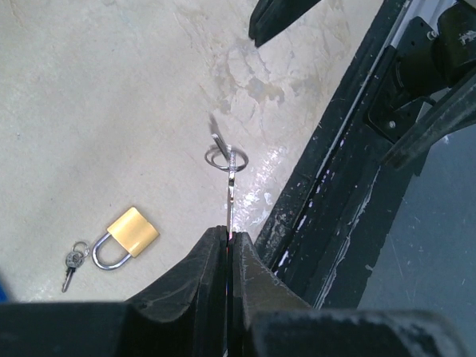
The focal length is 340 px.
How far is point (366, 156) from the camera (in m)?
0.431
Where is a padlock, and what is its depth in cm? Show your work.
Location: (132, 231)
Endpoints: (96, 265), (146, 219)
Size in the image = √((146 - 96)² + (265 - 219)²) = 68 px
Physical size ≈ 5.8 cm
Depth = focal length × physical size / size in the image = 340 × 5.8 / 68 = 29.0 cm
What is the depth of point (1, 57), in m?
0.294
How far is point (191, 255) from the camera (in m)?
0.109
